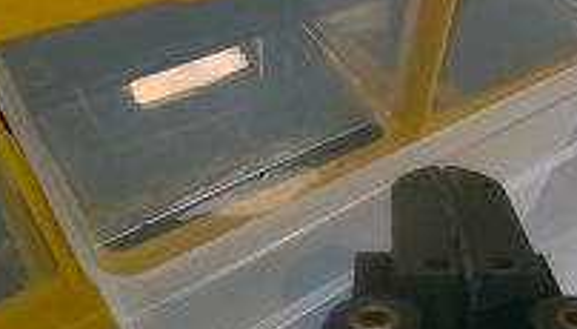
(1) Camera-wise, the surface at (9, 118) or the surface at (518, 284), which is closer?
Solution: The surface at (518, 284) is nearer the lens.
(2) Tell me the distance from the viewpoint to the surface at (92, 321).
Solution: About 18 cm from the camera.
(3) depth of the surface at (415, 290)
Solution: Estimated at 8 cm.
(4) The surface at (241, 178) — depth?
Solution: The camera is 20 cm from the surface at (241, 178).
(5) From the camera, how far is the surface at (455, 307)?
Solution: It's roughly 7 cm from the lens.
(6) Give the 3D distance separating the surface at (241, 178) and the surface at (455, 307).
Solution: ~13 cm
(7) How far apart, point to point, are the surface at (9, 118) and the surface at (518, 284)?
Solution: Looks like 10 cm.
